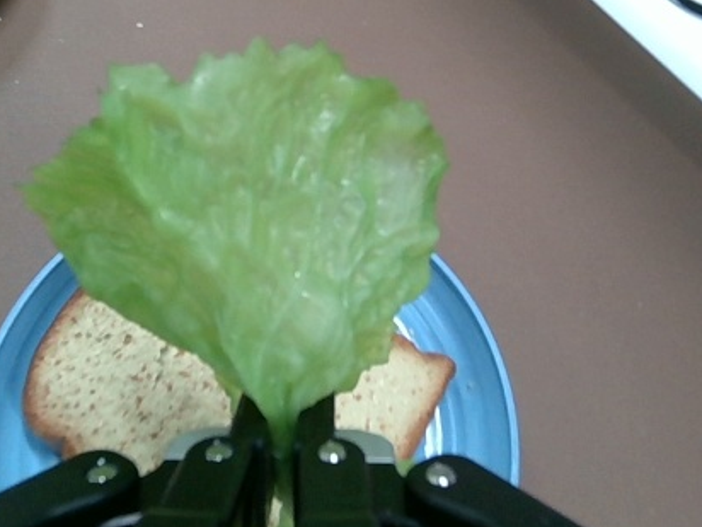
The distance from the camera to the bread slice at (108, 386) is 0.228 metres.
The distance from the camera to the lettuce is 0.138 metres.
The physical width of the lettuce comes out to 0.080 metres.
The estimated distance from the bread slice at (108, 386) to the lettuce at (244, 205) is 0.128 metres.
